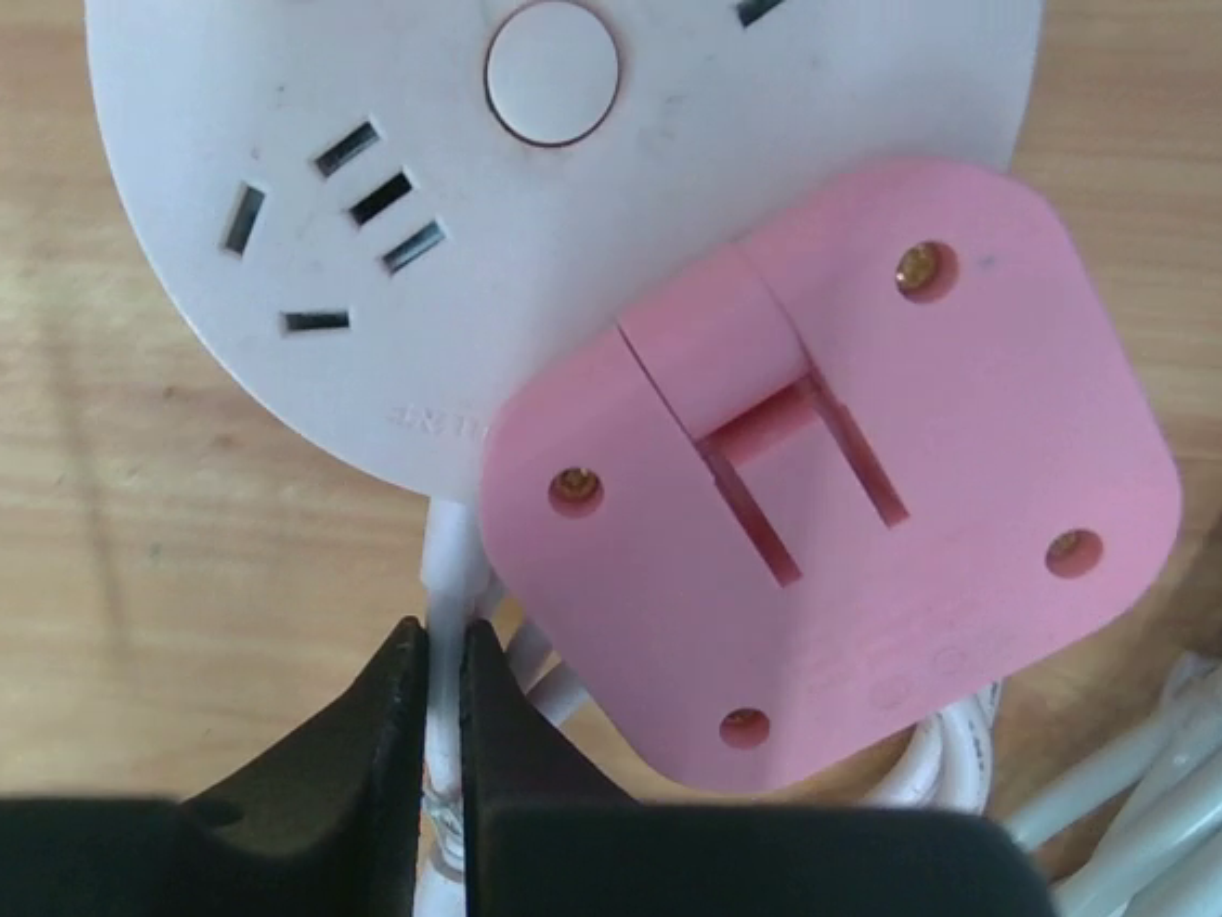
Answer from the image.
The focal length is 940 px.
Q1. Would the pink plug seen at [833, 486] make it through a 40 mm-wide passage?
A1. no

